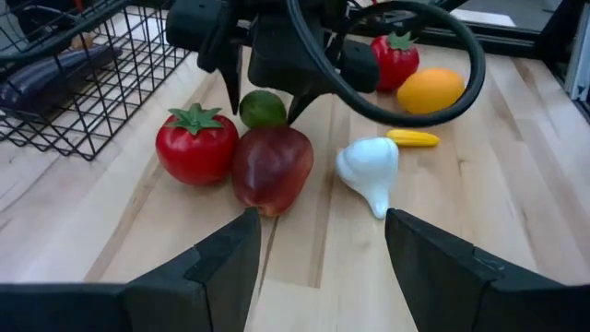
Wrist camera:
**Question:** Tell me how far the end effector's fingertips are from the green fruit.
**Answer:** ~21.5 centimeters

